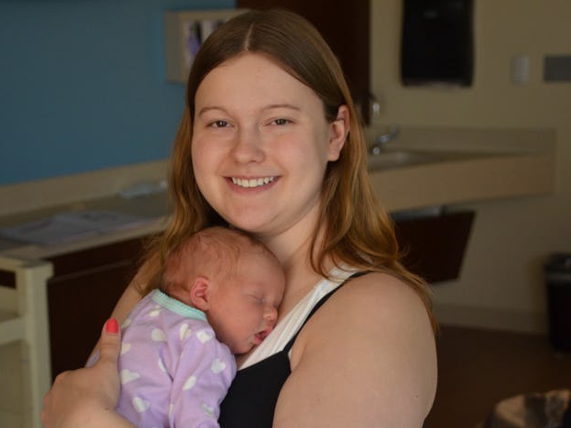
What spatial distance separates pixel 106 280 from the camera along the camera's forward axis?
3348 mm

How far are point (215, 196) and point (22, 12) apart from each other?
2332 mm

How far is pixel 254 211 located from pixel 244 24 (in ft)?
0.92

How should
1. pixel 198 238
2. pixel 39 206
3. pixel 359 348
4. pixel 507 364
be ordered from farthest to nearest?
pixel 507 364
pixel 39 206
pixel 198 238
pixel 359 348

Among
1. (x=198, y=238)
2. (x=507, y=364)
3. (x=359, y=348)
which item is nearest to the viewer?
(x=359, y=348)

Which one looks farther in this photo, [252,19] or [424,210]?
[424,210]

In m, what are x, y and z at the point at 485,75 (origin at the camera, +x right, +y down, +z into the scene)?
(1.01, -0.70, 5.16)

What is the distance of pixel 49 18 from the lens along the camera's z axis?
146 inches

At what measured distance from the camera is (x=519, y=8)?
16.6ft

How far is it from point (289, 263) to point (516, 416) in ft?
3.26

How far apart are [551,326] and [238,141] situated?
3.77 metres

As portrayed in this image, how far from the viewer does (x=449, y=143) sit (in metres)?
5.27

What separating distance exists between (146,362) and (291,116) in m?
0.41

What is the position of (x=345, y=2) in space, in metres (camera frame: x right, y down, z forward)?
(0.30, -1.07, 5.18)

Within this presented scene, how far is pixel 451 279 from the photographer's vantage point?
5129mm

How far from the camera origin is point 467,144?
17.1ft

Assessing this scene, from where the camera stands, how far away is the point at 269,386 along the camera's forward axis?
4.55 ft

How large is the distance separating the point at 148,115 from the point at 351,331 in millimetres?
2950

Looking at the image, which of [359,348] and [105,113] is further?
[105,113]

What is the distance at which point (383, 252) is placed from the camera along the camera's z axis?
5.12 ft

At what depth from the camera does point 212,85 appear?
4.97ft

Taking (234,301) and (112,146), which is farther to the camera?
(112,146)

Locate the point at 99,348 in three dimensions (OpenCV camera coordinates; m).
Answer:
(-0.28, 0.20, 1.53)
